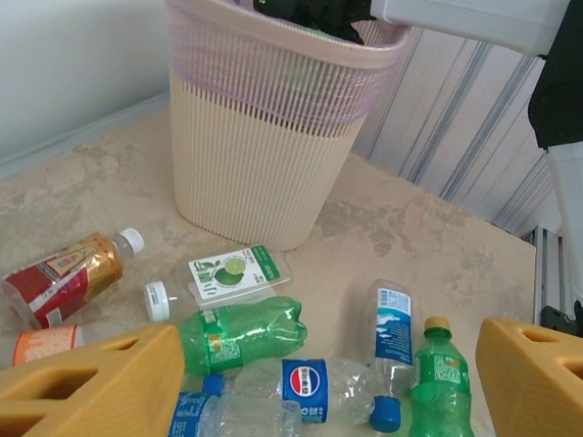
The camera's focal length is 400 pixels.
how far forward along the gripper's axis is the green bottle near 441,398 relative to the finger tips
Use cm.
approx. 19.1 centimeters
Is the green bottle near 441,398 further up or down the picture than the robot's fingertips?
down
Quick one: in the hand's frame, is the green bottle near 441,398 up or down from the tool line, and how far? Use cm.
27.9 centimeters down
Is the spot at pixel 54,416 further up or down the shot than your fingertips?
down
